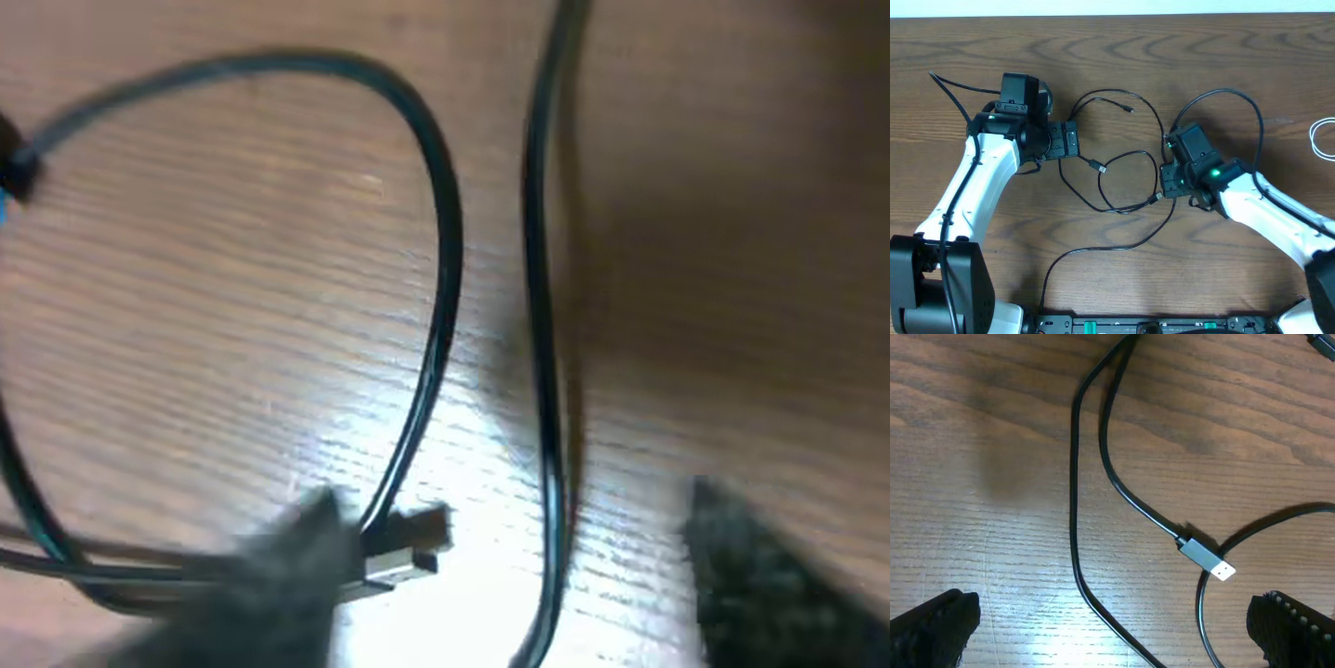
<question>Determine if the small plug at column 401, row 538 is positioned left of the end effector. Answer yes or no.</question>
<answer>Yes</answer>
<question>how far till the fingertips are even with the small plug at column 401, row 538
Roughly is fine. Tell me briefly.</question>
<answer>Still 38 mm.</answer>
